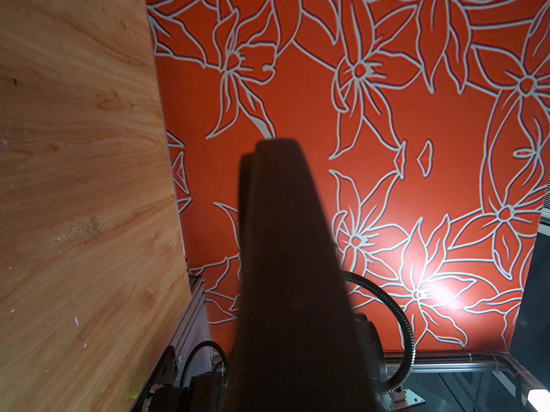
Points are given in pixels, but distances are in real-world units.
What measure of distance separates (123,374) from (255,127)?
0.509 m

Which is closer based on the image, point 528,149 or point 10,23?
point 10,23

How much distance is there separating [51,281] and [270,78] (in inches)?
20.54

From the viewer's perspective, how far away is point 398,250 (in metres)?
0.652

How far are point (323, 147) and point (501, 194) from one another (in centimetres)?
47.4

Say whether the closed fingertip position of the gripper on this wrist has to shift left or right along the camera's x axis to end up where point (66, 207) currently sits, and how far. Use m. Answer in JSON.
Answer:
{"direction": "left", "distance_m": 0.239}

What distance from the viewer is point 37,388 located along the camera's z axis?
23.1 centimetres

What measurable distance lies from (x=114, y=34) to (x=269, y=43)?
0.313m

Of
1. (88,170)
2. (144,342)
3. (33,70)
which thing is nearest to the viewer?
(33,70)

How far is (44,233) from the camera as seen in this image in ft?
0.787

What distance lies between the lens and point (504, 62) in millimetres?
526

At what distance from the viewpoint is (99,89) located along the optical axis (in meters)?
0.317

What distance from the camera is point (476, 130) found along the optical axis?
564mm

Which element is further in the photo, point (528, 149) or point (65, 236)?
point (528, 149)

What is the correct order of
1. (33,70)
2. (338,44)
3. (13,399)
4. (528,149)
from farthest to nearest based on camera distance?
1. (528,149)
2. (338,44)
3. (33,70)
4. (13,399)

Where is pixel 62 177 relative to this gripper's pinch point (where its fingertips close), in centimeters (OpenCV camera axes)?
(-24.2, -7.8, 16.5)

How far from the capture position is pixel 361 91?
54.7 centimetres

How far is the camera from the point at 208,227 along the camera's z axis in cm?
65.2

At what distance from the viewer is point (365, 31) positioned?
20.31 inches

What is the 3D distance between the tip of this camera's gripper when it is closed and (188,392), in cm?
40.0

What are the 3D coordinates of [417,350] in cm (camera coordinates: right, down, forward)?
(44.5, 42.0, 74.4)

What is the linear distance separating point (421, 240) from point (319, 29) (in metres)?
0.567

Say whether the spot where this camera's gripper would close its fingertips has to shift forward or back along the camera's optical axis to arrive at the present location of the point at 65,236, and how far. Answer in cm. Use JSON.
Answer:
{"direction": "forward", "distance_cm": 16.7}

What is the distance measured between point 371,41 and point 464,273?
632 millimetres

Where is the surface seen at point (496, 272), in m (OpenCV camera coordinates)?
(0.621, 0.173, 0.663)

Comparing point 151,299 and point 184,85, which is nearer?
point 151,299

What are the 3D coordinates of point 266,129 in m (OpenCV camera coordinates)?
(-0.020, -0.181, 0.576)
